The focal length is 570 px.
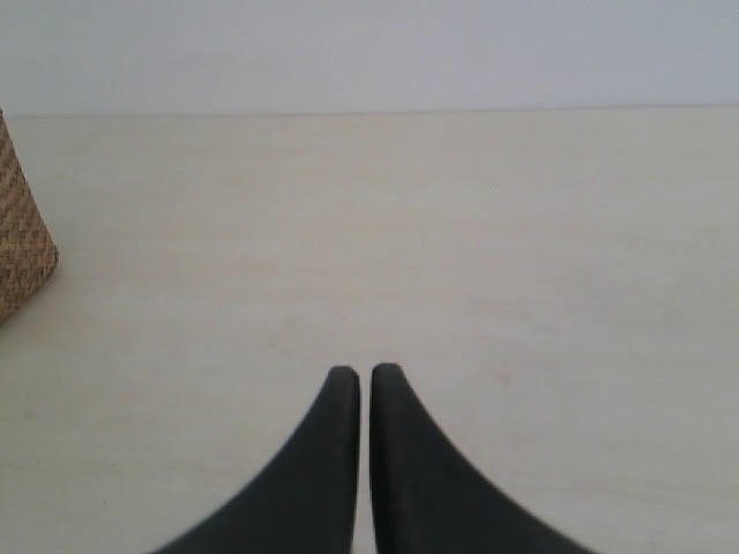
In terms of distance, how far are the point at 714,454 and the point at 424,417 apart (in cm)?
26.7

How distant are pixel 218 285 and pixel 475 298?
0.640 feet

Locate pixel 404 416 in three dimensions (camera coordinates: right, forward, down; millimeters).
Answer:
(6, 93, 27)

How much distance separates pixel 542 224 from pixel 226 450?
29.5 cm

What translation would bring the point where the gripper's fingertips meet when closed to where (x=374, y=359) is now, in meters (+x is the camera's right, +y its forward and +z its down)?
(0.005, 0.243, 0.036)

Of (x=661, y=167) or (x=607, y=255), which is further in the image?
(x=661, y=167)

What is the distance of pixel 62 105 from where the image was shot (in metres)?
0.757

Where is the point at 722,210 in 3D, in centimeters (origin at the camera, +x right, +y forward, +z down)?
(28.1, 45.5, -3.4)

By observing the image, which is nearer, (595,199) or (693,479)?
(693,479)

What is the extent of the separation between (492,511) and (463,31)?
60.6cm

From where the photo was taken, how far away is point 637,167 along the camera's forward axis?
0.520 metres

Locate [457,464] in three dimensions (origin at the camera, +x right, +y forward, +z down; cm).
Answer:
(1.3, 8.0, 3.0)

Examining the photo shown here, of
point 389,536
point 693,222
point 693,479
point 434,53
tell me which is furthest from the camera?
point 434,53

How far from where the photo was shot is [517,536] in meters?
0.063

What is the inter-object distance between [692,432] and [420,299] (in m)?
0.179

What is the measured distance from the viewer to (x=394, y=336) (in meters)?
0.378

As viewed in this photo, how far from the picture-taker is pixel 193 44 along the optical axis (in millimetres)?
671

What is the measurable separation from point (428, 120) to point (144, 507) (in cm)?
48.9

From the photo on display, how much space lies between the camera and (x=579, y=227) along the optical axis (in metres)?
0.456

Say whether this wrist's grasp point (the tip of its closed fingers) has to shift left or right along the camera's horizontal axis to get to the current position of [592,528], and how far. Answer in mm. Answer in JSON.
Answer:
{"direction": "right", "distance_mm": 105}

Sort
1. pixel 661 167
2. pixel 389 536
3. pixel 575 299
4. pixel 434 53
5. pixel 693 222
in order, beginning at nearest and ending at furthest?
pixel 389 536 < pixel 575 299 < pixel 693 222 < pixel 661 167 < pixel 434 53

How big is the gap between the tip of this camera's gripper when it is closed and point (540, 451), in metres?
0.215

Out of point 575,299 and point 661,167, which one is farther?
point 661,167

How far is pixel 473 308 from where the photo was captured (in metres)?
0.392

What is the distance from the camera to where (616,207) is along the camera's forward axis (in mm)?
473

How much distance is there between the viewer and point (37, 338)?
1.349 feet

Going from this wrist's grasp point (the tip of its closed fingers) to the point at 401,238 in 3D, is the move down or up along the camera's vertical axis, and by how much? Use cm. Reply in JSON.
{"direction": "up", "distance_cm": 4.4}
